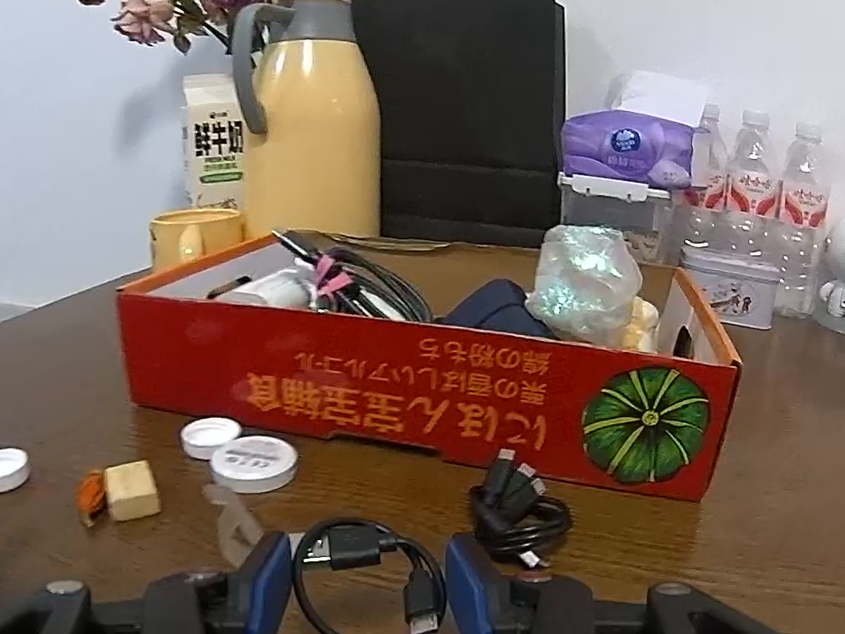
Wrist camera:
If the red cardboard box at pixel (635,422) gets towed away from the middle of the image, which side goes last, right or left? Left.
If the camera wanted to lean toward the white bottle cap at pixel (250,465), which way would it lean, left or right? Left.
Swinging the camera to the left, is the red cardboard box at pixel (635,422) lost from view later or earlier than the middle of the current shot? Earlier.
